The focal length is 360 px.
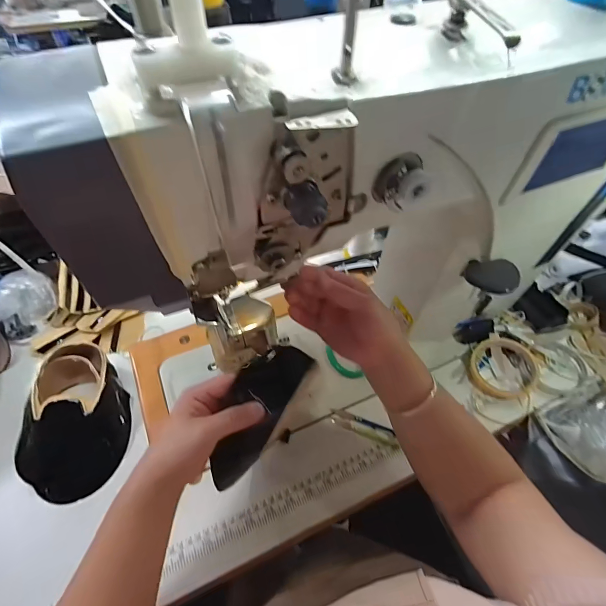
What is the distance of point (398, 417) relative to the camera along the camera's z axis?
380 millimetres

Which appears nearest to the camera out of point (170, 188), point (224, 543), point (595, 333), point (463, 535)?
point (170, 188)

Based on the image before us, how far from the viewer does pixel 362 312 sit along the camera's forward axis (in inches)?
13.82

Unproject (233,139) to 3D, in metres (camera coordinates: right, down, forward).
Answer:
(-0.038, -0.090, 0.199)

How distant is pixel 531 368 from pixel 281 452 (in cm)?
38.0

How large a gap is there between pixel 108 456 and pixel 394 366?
400 mm

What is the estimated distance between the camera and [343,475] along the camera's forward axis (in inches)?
17.91

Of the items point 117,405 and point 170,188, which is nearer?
point 170,188

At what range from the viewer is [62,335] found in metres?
0.61

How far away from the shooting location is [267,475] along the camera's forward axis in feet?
1.49

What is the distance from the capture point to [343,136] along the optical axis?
0.21m

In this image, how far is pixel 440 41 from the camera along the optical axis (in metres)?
0.24

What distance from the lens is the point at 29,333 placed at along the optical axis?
2.018 feet

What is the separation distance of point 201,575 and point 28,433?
285 mm

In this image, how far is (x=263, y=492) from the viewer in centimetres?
44.3

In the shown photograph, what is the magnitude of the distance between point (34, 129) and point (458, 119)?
23.1 centimetres

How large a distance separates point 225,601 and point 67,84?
1.882 ft

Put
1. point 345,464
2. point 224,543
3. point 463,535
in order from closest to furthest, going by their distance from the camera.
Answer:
point 463,535 → point 224,543 → point 345,464

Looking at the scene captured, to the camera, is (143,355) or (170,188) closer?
(170,188)

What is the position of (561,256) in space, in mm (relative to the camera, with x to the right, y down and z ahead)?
(452, -82, 633)

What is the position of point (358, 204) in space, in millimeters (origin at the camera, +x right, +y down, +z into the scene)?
(42, -73, 268)

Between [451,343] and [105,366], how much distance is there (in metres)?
0.52

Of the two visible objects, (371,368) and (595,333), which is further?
(595,333)
